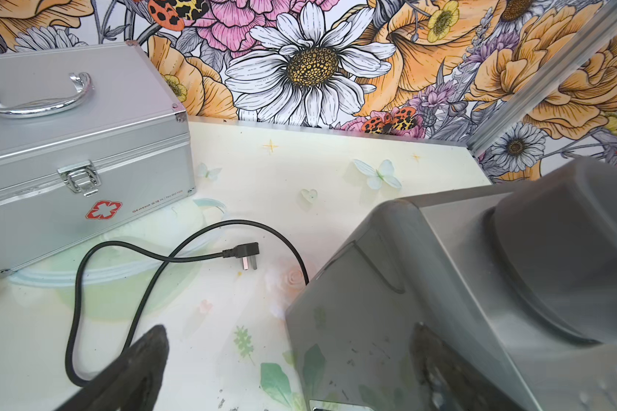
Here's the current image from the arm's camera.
How far would the fingers have to move in a straight line to touch the silver case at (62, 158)?
[a] 14.9 cm
[b] 7.7 cm
[c] 28.8 cm
[d] 4.0 cm
Answer:
c
